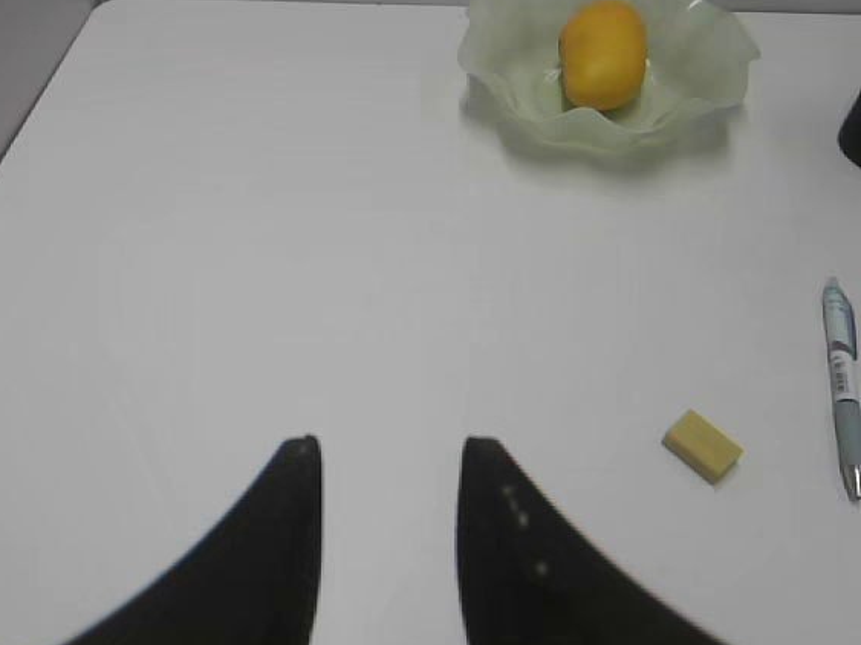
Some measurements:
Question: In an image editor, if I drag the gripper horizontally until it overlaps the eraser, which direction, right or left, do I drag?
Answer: right

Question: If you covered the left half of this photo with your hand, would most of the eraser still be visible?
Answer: yes

